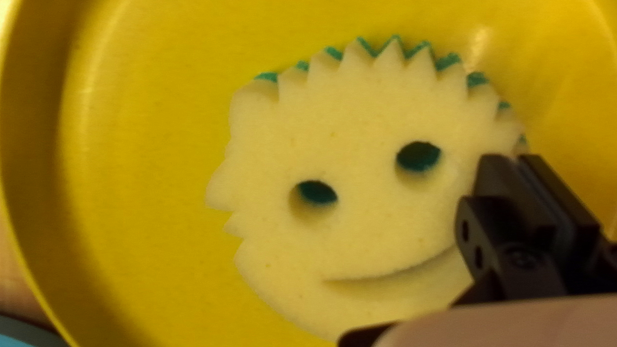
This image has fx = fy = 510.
1. How much depth separates the spot at pixel (492,234) from the spot at pixel (428,298)?
1.7 in
2. The pale yellow sponge near (364,205) and the yellow plate near (150,332): distance?
4.8 in
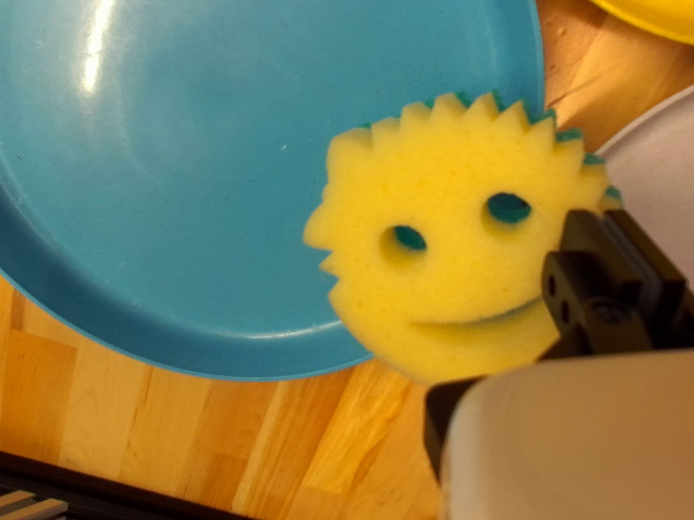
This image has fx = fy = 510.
3. How much depth separates the yellow smiley sponge near (451,280) from the spot at pixel (268,159)?
2.7 in
4. The spot at pixel (268,159) and the yellow smiley sponge near (451,280): distance?
4.3 in
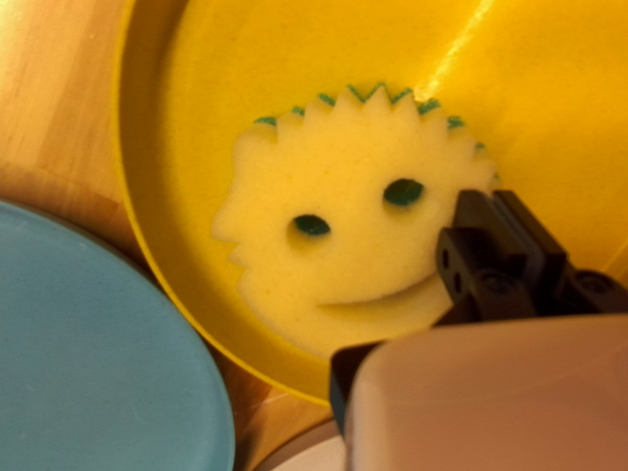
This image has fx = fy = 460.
5. How much depth separates the spot at pixel (542,411) from the spot at pixel (315,55)?
4.3 in
6. The spot at pixel (612,353) and the spot at pixel (315,55): distance?
5.6 in
